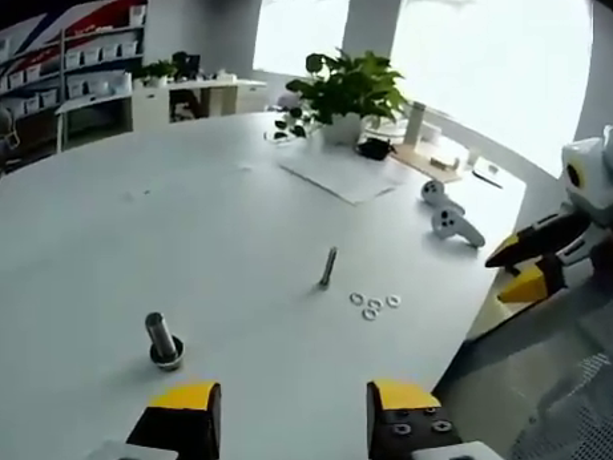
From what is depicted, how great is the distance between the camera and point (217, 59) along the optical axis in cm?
452.8

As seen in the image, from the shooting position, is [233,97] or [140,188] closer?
[140,188]

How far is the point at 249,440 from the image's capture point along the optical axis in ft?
0.622

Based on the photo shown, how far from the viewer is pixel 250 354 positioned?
267 millimetres

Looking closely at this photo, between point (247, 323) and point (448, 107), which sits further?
point (448, 107)

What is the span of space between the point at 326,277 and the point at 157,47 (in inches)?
228.37

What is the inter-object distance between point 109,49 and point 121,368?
18.925ft

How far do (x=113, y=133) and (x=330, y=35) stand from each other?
354.9 centimetres

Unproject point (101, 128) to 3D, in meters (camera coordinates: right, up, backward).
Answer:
(-3.661, 1.991, -3.894)

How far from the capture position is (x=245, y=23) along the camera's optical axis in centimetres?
381.0

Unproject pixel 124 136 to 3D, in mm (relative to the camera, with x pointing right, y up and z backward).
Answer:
(-679, 378, -865)

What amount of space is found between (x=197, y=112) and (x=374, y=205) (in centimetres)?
411.4

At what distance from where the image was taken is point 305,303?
339mm

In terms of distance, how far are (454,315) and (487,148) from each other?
7.541 ft

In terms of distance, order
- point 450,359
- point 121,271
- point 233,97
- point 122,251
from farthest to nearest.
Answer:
1. point 233,97
2. point 122,251
3. point 121,271
4. point 450,359

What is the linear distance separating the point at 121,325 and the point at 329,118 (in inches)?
30.19

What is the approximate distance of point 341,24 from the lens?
2768mm

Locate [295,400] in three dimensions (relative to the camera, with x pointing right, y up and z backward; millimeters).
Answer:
(-8, -161, -231)

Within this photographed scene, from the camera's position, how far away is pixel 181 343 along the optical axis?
246mm

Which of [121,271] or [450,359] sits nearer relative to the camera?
[450,359]

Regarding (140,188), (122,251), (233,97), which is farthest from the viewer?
(233,97)

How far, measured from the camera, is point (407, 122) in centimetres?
110.8

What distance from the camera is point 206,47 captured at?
4596 millimetres
